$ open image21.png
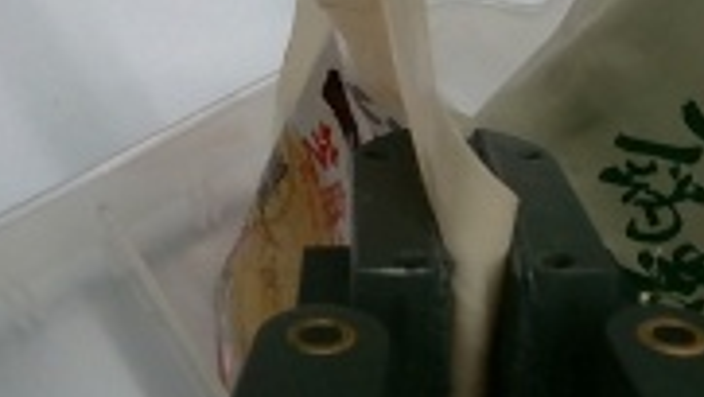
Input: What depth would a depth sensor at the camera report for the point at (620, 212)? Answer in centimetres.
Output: 17.5
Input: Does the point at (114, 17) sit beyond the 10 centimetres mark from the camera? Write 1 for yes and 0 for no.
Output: 1
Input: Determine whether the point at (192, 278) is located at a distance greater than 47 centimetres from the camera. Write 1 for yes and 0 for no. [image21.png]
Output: 0
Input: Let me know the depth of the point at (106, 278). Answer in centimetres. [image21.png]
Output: 22.1
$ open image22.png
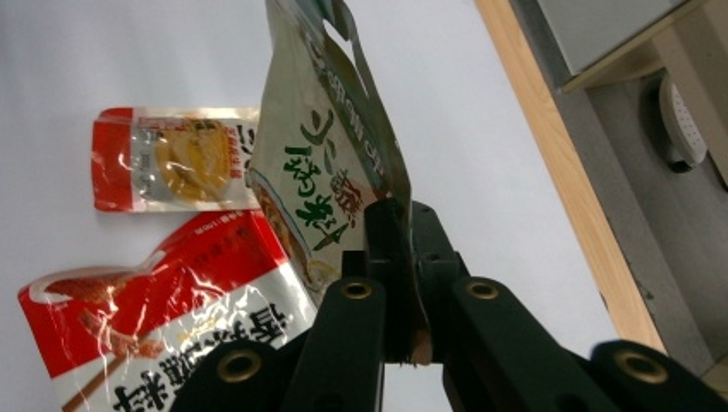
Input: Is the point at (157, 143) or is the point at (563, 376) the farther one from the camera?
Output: point at (157, 143)
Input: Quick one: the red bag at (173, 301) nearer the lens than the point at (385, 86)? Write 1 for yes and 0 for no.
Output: 1
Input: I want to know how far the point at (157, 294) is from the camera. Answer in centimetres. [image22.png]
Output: 23.3
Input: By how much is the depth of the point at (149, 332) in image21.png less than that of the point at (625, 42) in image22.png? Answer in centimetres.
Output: 98.8
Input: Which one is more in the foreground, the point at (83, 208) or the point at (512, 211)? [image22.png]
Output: point at (83, 208)
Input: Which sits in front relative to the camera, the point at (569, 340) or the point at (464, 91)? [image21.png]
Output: point at (569, 340)
